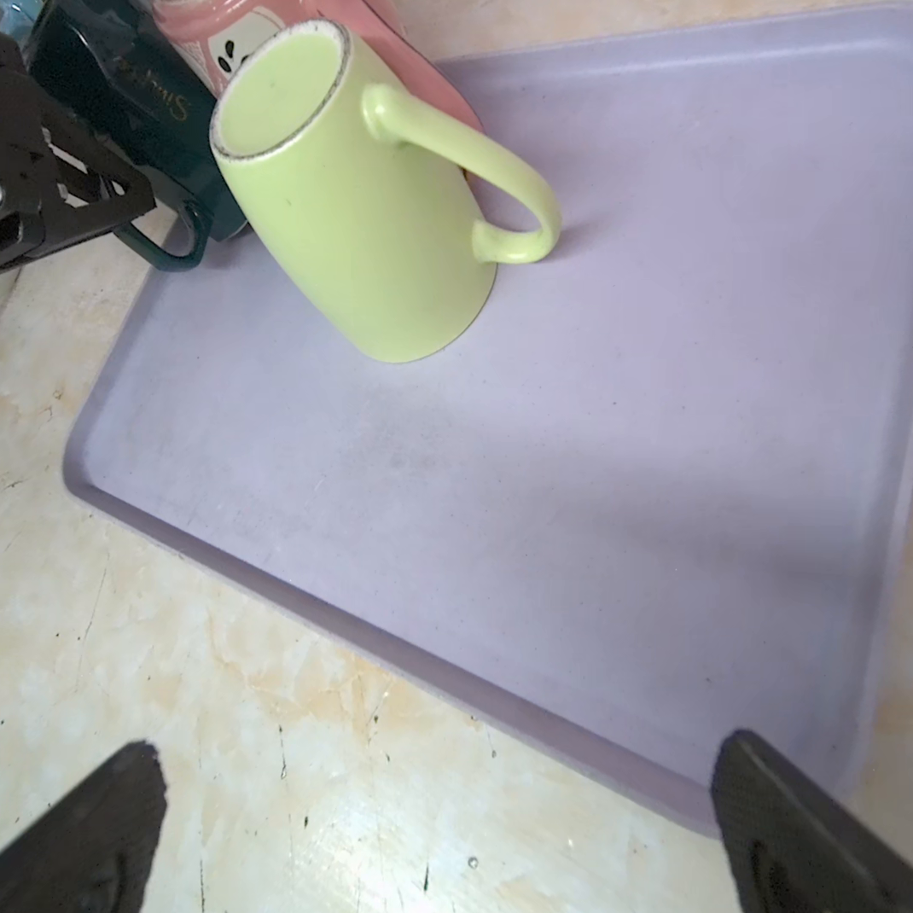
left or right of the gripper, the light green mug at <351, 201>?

left

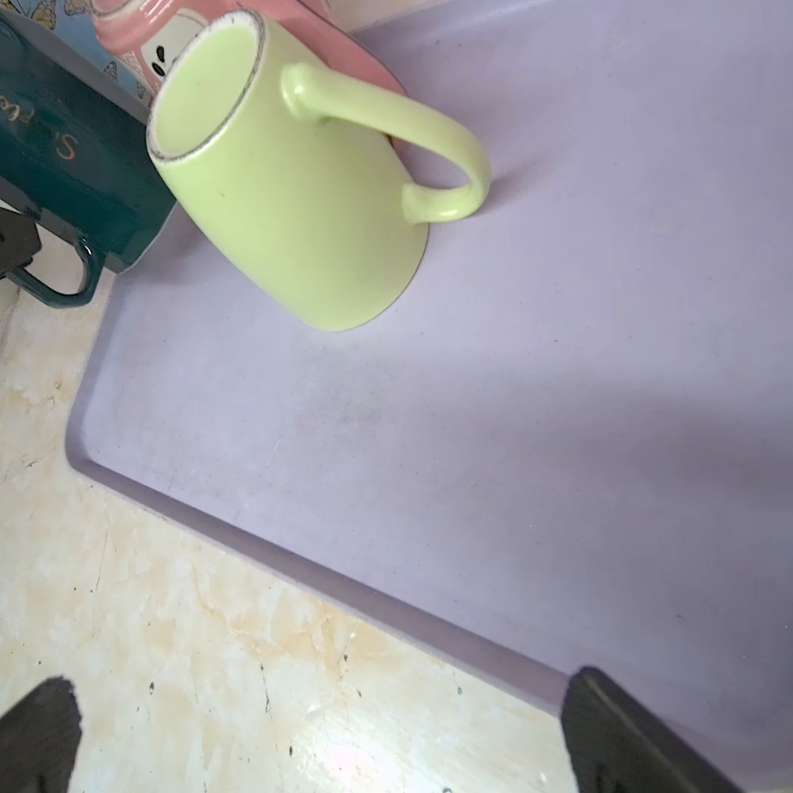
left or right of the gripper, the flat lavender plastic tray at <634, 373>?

right

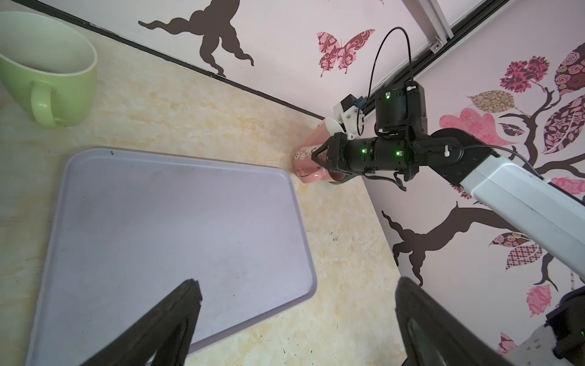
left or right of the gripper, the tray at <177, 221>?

left

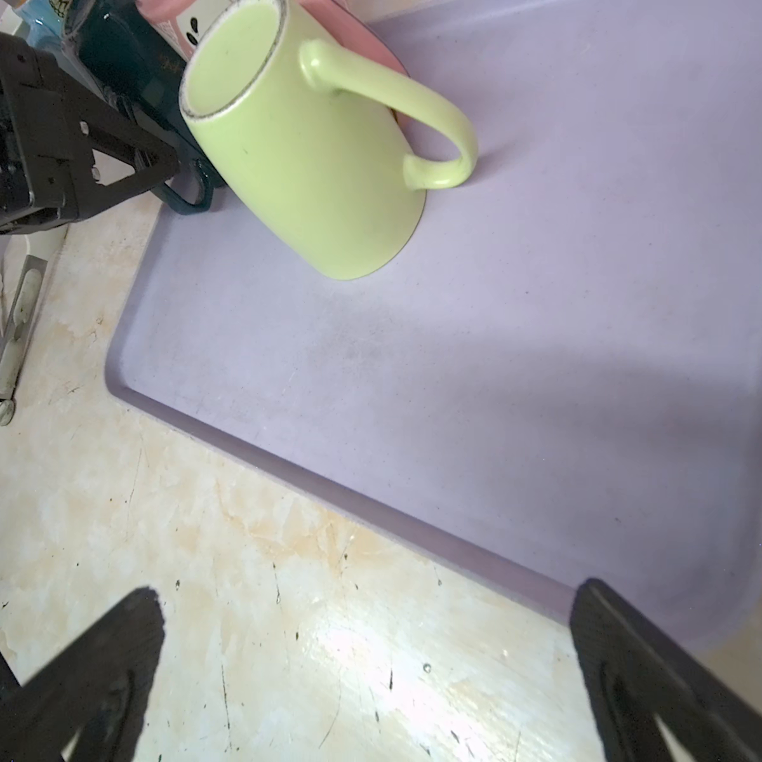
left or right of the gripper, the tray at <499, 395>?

right

